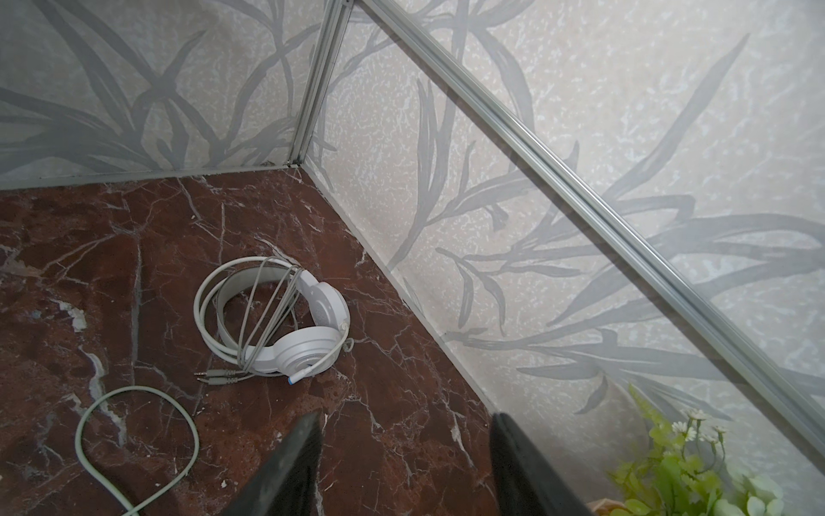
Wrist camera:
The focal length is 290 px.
<question>If you want to line up with the white headphones @ 302,353, is it a left or a right move? Tell me briefly.</question>
<answer>To center on the white headphones @ 302,353, the arm must translate left.</answer>
<question>How far does the camera sit from the white headphones @ 302,353? Tell me briefly.</question>
<answer>The depth of the white headphones @ 302,353 is 389 mm.</answer>
